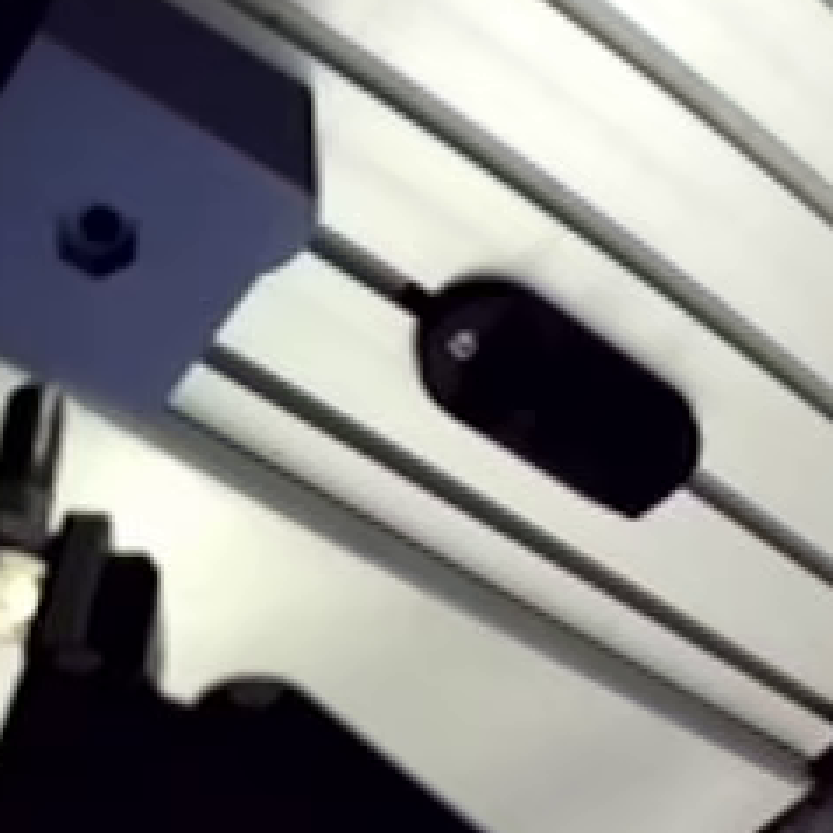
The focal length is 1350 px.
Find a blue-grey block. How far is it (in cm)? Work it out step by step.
Location: (120, 211)
Edges: (0, 351), (192, 22)
Size in pixels = √((192 - 0)² + (351 - 22)²) = 381 px
Actual size ≈ 9.7 cm
Distance from the camera = focal length × actual size / size in pixels = 1350 × 9.7 / 381 = 34.4 cm
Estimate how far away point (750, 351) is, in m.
0.409
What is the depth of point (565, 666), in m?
0.465
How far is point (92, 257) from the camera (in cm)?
31.8
